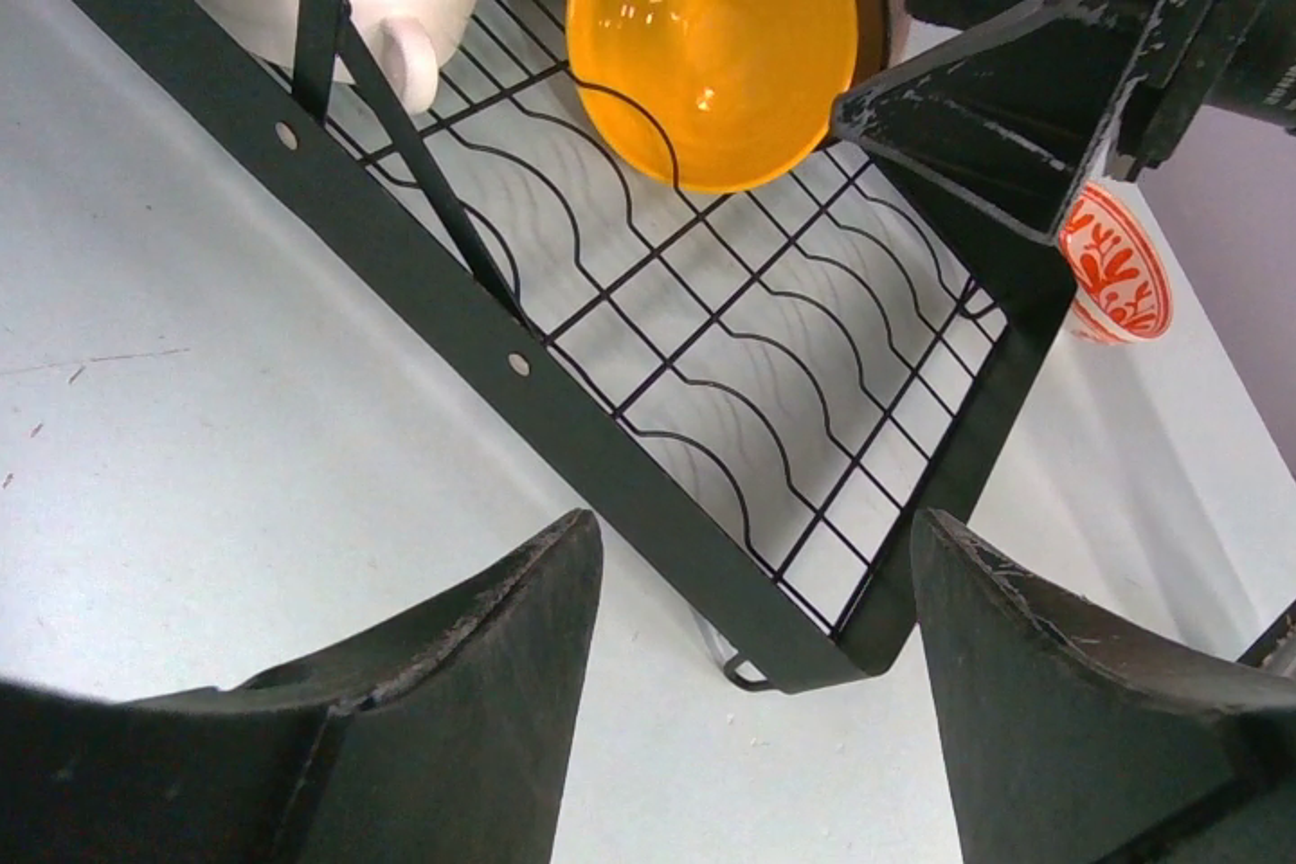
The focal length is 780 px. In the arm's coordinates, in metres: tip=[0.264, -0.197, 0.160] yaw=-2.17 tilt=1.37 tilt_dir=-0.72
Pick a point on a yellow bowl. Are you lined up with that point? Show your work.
Yellow bowl: at (731, 67)
Where the gripper would land if it went straight down: (525, 653)
Offset right in the picture ≈ 0.041 m
Offset up in the picture ≈ 0.246 m
Picture right, in the arm's axes = (cos(yaw), sin(yaw)) = (cos(-2.17), sin(-2.17)) = (-0.564, -0.826)
Picture up, in the arm's axes = (-sin(yaw), cos(yaw)) = (0.826, -0.564)
Move = offset right × picture right + offset up × picture up = 0.041 × (-0.564, -0.826) + 0.246 × (0.826, -0.564) = (0.180, -0.173) m
Goal = tip + move = (0.264, -0.197) + (0.180, -0.173) = (0.444, -0.370) m
Length of the move = √(0.180² + (-0.173)²) = 0.250 m
Lined up (within 0.02 m)? 0.250 ≥ 0.02, so no
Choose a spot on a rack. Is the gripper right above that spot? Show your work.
Rack: at (742, 355)
Where the gripper would land if it went straight down: (525, 653)
Offset right in the picture ≈ 0.072 m
Offset up in the picture ≈ 0.130 m
Picture right, in the arm's axes = (cos(yaw), sin(yaw)) = (cos(-2.17), sin(-2.17)) = (-0.564, -0.826)
Picture up, in the arm's axes = (-sin(yaw), cos(yaw)) = (0.826, -0.564)
Move = offset right × picture right + offset up × picture up = 0.072 × (-0.564, -0.826) + 0.130 × (0.826, -0.564) = (0.067, -0.133) m
Goal = tip + move = (0.264, -0.197) + (0.067, -0.133) = (0.331, -0.330) m
Length of the move = √(0.067² + (-0.133)²) = 0.149 m
Lined up (within 0.02 m)? 0.149 ≥ 0.02, so no
